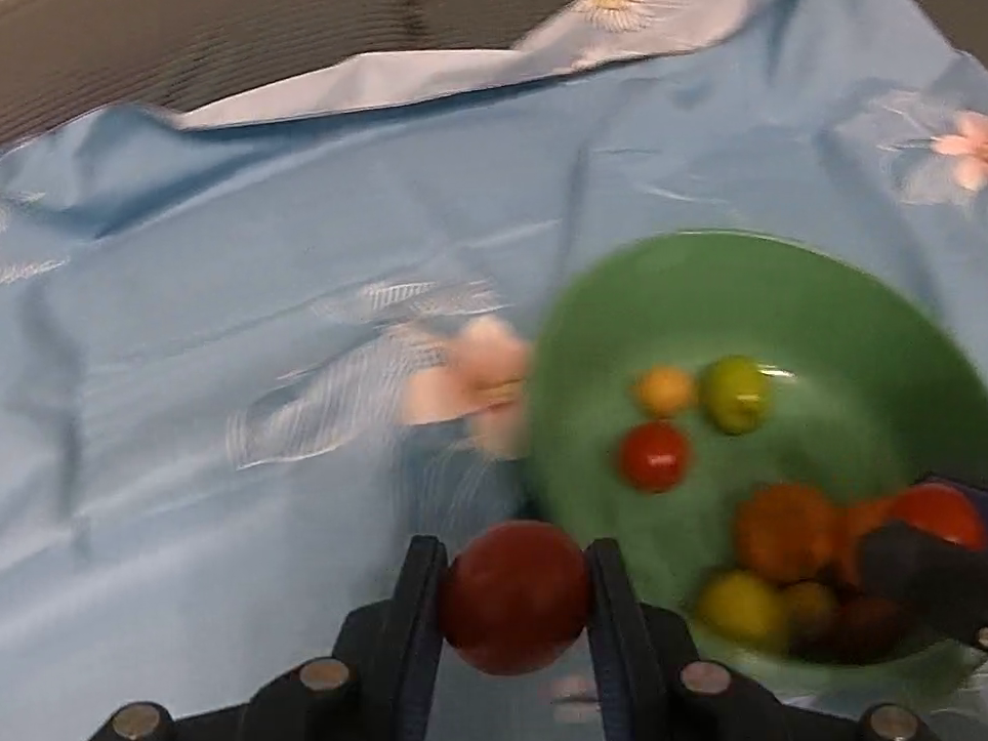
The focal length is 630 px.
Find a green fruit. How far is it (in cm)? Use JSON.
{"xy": [734, 383], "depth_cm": 27.9}
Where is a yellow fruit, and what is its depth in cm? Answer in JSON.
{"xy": [665, 393], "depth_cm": 28.7}
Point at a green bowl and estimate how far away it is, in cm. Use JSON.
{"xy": [876, 402], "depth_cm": 28.2}
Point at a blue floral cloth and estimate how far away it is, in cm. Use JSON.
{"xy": [124, 398], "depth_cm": 28.5}
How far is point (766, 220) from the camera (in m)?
0.42
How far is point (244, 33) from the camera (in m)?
0.40
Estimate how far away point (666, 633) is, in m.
0.09
